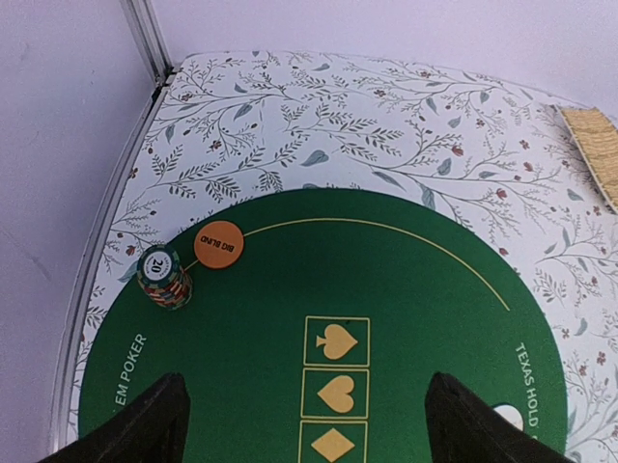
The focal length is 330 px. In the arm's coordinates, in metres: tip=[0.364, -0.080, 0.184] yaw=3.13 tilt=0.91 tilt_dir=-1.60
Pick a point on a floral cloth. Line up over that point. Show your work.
Floral cloth: pixel (477, 149)
Going straight down, the gripper lands at: (305, 385)
Offset right in the image ~ 0.215 m
Offset up in the image ~ 0.254 m
Image right, in the arm's axes = (cos(yaw), sin(yaw)) = (cos(3.13), sin(3.13)) = (-1.000, 0.012)
Image up, in the arm's axes = (-sin(yaw), cos(yaw)) = (-0.012, -1.000)
Move = offset right * image right + offset up * image up = 0.215 * (-1.000, 0.012) + 0.254 * (-0.012, -1.000) = (-0.218, -0.251) m
Target = tip + move = (0.364, -0.080) + (-0.218, -0.251) = (0.146, -0.331) m
Distance to move = sqrt((-0.218)**2 + (-0.251)**2) = 0.332 m
Lined up to begin with (within 0.02 m)? 0.332 >= 0.02, so no
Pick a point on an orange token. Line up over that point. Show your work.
Orange token: pixel (219, 241)
Going straight down, the gripper lands at: (305, 385)
Offset right in the image ~ -0.081 m
Offset up in the image ~ 0.129 m
Image right, in the arm's axes = (cos(yaw), sin(yaw)) = (cos(3.13), sin(3.13)) = (-1.000, 0.012)
Image up, in the arm's axes = (-sin(yaw), cos(yaw)) = (-0.012, -1.000)
Move = offset right * image right + offset up * image up = -0.081 * (-1.000, 0.012) + 0.129 * (-0.012, -1.000) = (0.079, -0.130) m
Target = tip + move = (0.364, -0.080) + (0.079, -0.130) = (0.443, -0.210) m
Distance to move = sqrt(0.079**2 + (-0.130)**2) = 0.152 m
Lined up to begin with (within 0.02 m)? 0.152 >= 0.02, so no
